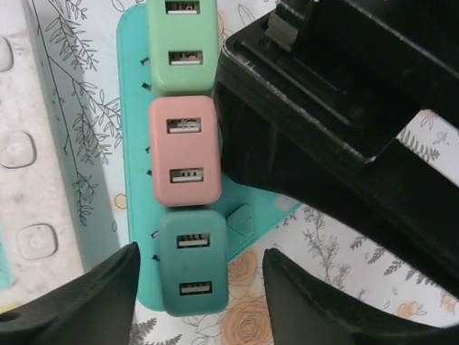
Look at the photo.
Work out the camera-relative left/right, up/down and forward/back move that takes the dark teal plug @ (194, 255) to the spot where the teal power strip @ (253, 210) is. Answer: 1.1 inches to the right, then 0.6 inches up, then 1.8 inches forward
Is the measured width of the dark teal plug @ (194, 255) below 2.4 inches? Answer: Yes
